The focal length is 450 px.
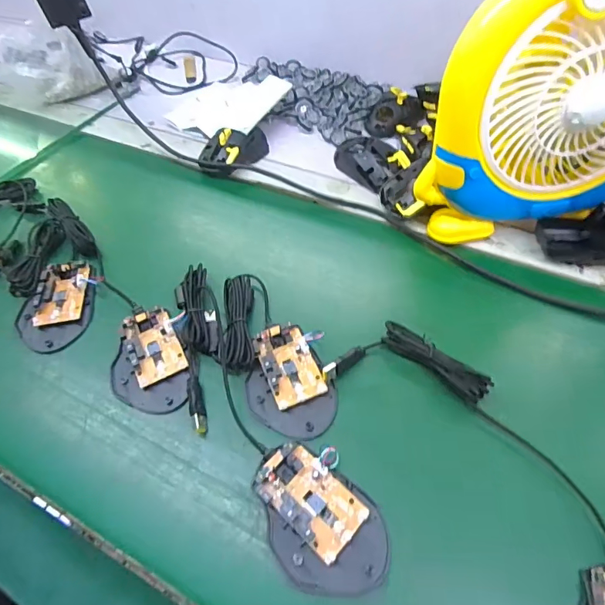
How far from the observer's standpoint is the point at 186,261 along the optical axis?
1.671ft

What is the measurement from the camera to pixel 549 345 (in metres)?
0.639

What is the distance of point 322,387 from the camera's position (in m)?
0.394

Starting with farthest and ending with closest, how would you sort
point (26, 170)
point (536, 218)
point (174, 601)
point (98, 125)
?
point (98, 125) > point (26, 170) > point (536, 218) > point (174, 601)

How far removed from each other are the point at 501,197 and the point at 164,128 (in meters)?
0.493

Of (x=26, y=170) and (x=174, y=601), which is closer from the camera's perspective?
(x=174, y=601)

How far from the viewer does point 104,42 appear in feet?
2.793

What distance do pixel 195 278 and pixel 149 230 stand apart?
11.9cm

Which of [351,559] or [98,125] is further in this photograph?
[98,125]

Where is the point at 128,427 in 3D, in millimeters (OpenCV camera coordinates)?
(-146, 103, 391)

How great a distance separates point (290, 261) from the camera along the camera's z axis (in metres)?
0.507

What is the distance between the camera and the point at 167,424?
1.292ft

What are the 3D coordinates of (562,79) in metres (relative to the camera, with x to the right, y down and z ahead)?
(0.226, -0.194, 0.380)

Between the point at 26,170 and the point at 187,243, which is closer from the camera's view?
the point at 187,243

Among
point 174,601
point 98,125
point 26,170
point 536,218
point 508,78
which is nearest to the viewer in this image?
point 174,601

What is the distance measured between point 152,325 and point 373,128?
0.414m

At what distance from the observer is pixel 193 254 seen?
515 millimetres

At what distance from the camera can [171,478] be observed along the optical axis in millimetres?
364

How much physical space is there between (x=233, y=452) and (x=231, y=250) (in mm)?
229

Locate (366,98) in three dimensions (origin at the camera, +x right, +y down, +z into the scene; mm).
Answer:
(96, -312, 669)

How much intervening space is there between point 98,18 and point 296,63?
451 millimetres

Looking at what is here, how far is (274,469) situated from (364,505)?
0.070 metres

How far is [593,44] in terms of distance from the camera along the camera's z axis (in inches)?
14.14
